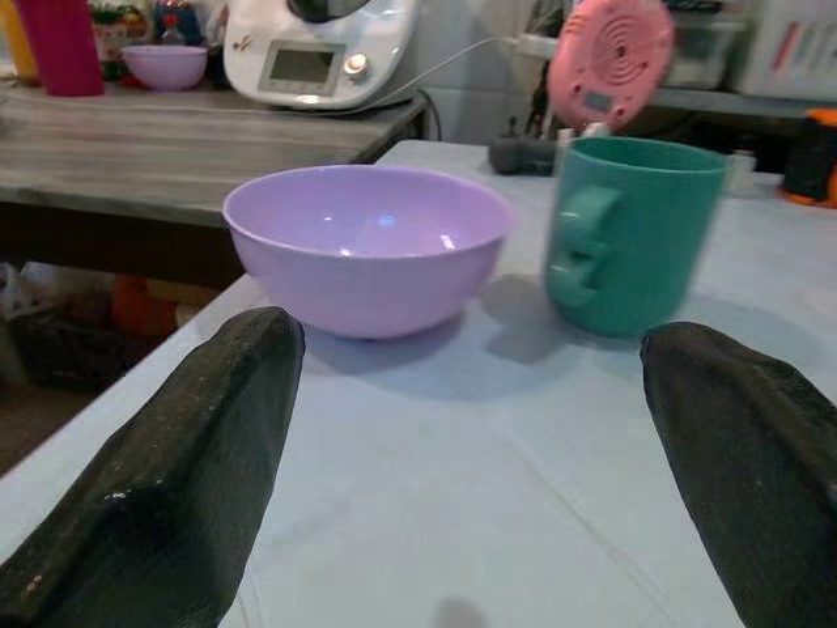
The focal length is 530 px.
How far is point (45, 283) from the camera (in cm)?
119.7
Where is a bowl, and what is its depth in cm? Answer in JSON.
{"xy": [366, 242], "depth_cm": 31.9}
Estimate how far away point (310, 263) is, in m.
0.217
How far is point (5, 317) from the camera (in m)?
1.225
